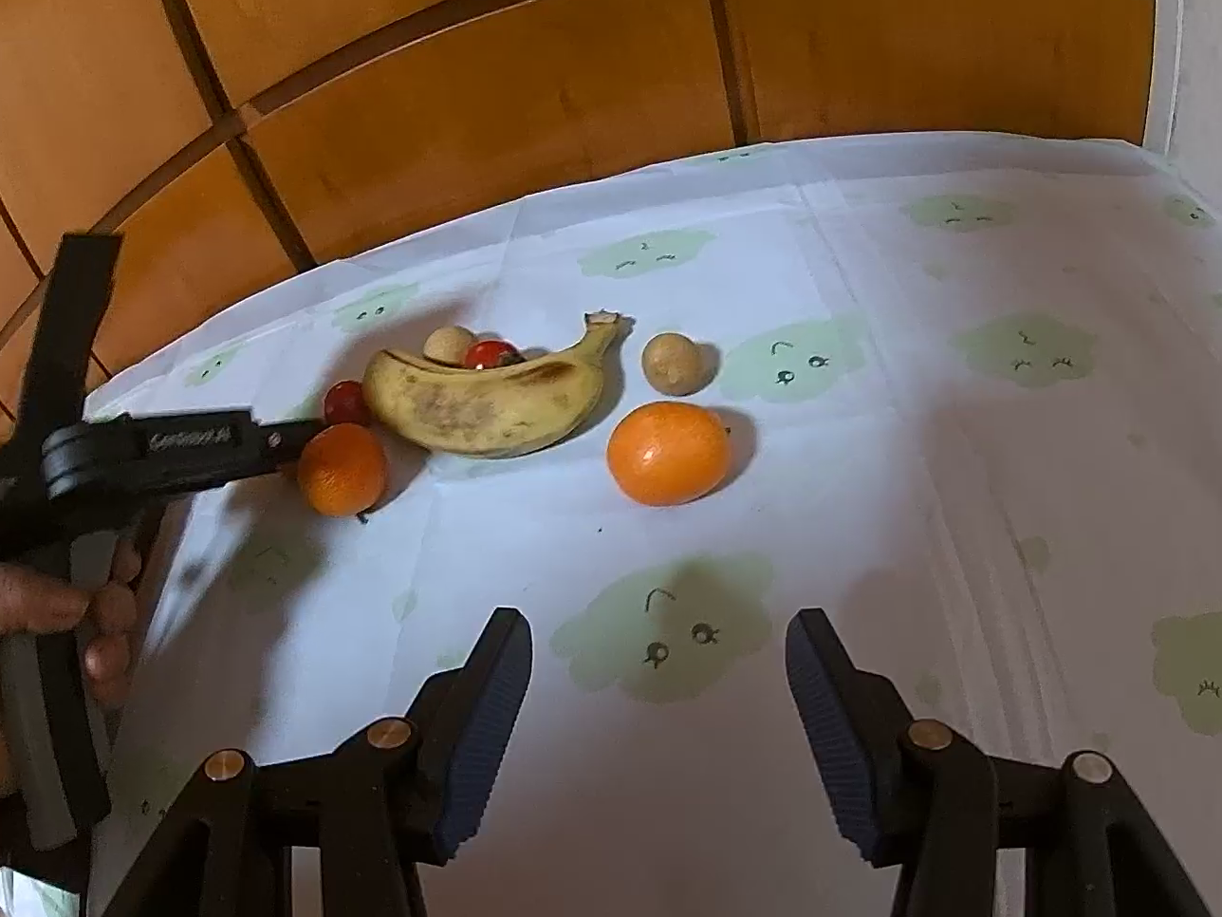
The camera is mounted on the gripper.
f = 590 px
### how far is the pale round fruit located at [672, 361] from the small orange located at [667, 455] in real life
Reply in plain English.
Straight-line distance, the small orange located at [667, 455] to the pale round fruit located at [672, 361]: 5.2 cm.

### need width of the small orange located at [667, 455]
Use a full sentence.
The breadth of the small orange located at [667, 455] is about 3.9 cm.

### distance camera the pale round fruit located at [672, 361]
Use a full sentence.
The photo places the pale round fruit located at [672, 361] at a depth of 21.8 cm.

